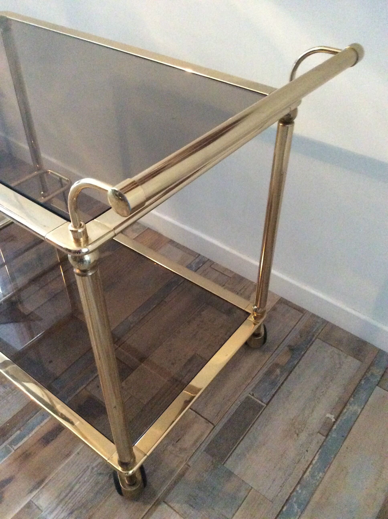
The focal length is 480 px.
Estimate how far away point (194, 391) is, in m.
0.955
